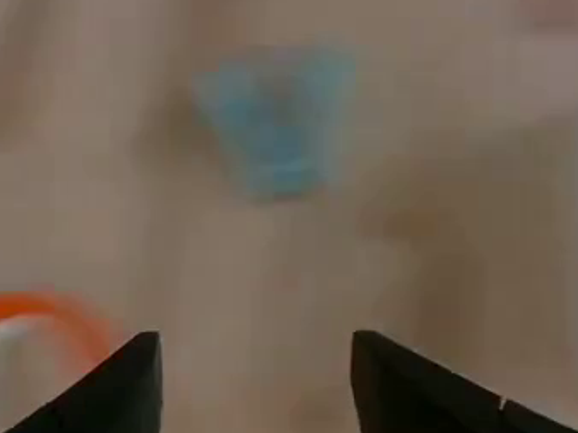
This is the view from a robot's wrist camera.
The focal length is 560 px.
Measuring in pixels up from the bottom edge of the photo, is the orange-red tape roll at a greater height than the teal claw-shaped staple remover?
no

Is it wrong to say the teal claw-shaped staple remover isn't to the right of the orange-red tape roll?
yes

With y growing downward, would a filter keeping objects whose y is smaller than the y of the orange-red tape roll keep the teal claw-shaped staple remover?
yes

A horizontal scan of the image sees the orange-red tape roll before the teal claw-shaped staple remover. At which edge, left or right, does the scan finish?
right

